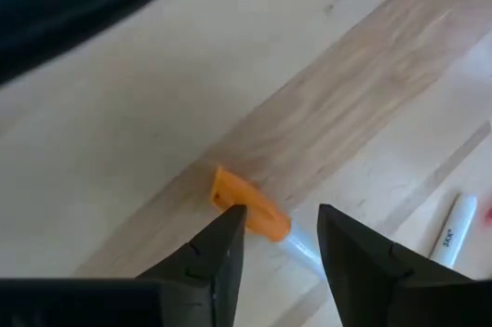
I need to know whether the orange marker is less than 1 inch from the hand's fingertips. Write 1 for yes and 0 for no.
1
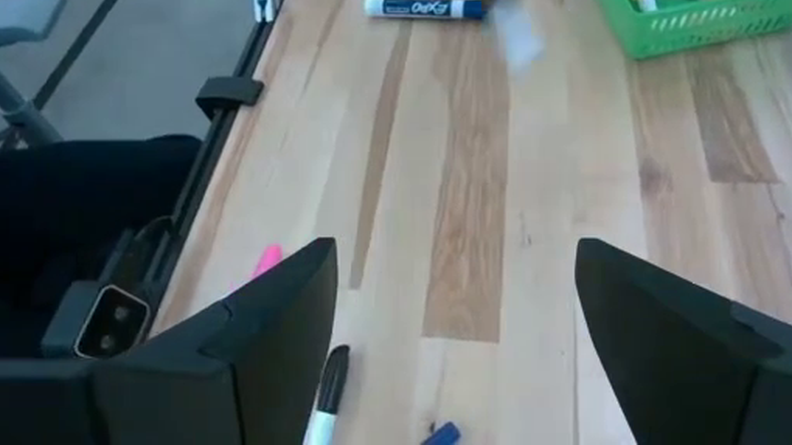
I need to know whether the light-blue-capped marker is less than 9 inches from the hand's fingertips. Write 1 for yes and 0 for no.
0
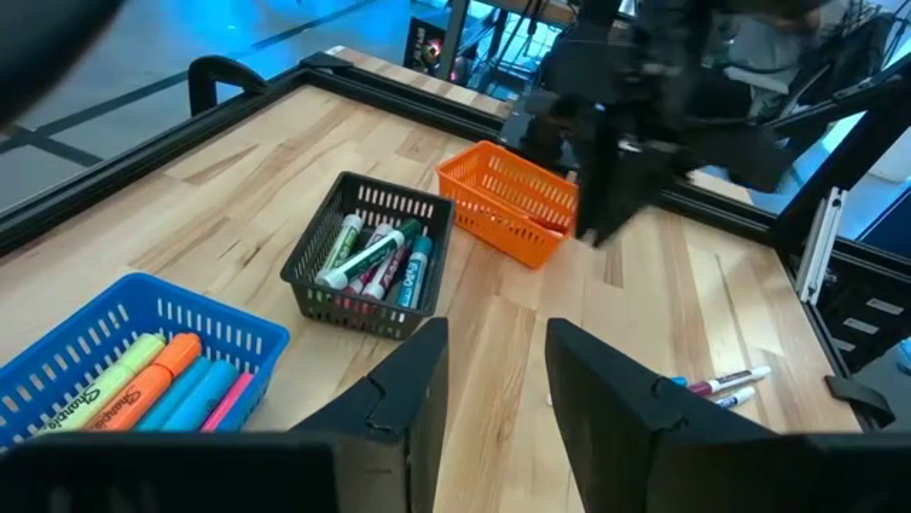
I need to know whether the black bin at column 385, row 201 is less than 30 inches from the hand's fingertips. Write 1 for yes and 0 for no.
1
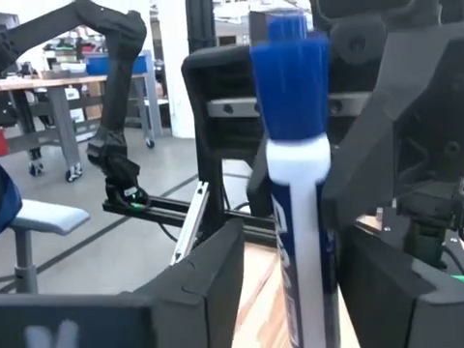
I need to know whether the blue marker is less than 1 inch from the hand's fingertips. Write 1 for yes and 0 for no.
0
